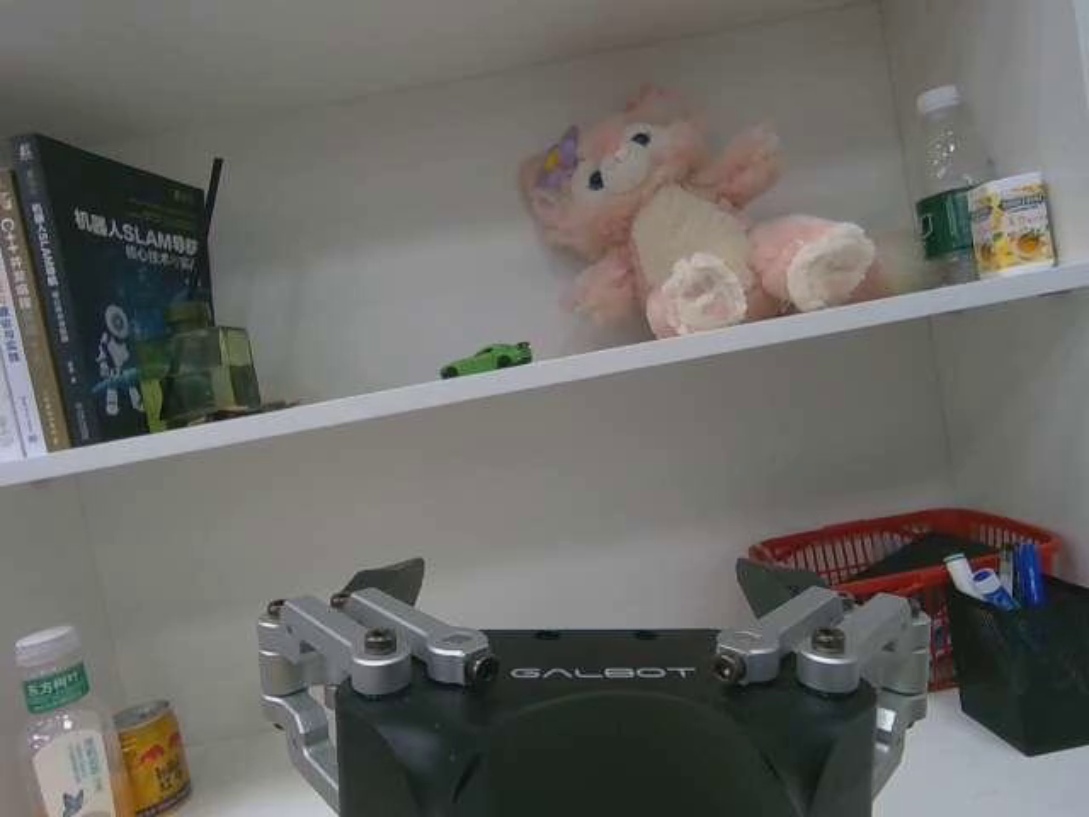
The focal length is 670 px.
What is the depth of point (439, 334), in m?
0.731
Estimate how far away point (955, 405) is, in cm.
71.2
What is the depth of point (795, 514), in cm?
74.1
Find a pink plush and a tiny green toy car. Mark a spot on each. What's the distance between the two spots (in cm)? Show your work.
Pink plush: at (681, 211), depth ~ 61.8 cm
Tiny green toy car: at (489, 358), depth ~ 57.2 cm
Offset across the image ~ 22.3 cm
Depth offset = 61.8 - 57.2 = 4.6 cm
Distance = sqrt(offset across the image**2 + depth offset**2) = sqrt(22.3**2 + 4.6**2) = 22.8 cm
